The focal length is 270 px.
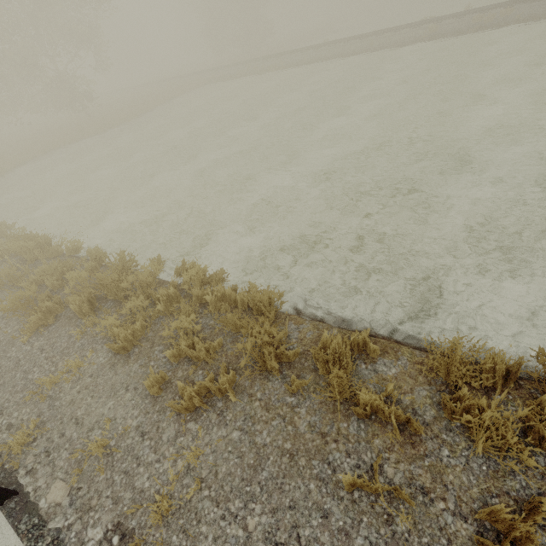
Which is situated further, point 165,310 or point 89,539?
point 165,310

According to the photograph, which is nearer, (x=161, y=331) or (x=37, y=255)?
(x=161, y=331)

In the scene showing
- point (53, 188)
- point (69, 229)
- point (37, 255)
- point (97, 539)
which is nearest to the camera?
point (97, 539)

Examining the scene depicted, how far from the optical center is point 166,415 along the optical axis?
11.6ft

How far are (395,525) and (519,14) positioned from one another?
91.8 feet

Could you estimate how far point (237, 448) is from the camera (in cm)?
309

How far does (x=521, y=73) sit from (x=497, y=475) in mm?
17306

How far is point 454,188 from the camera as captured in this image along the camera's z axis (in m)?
6.79

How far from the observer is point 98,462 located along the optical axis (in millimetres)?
3299

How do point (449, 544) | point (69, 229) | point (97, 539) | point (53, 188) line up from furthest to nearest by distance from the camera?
point (53, 188)
point (69, 229)
point (97, 539)
point (449, 544)

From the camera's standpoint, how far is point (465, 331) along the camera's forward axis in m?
3.97

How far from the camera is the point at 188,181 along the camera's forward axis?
438 inches

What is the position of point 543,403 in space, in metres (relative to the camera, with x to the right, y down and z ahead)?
(2.69, 1.29, 2.71)

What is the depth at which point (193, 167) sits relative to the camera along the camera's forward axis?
40.0 ft

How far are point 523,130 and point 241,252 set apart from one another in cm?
930

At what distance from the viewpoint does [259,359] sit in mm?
3527

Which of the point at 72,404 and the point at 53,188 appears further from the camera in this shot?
the point at 53,188

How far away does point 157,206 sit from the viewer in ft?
32.8

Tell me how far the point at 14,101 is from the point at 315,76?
84.5ft

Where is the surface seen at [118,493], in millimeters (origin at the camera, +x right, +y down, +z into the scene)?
(-1712, 2438, 3018)

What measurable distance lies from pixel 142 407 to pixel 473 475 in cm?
380
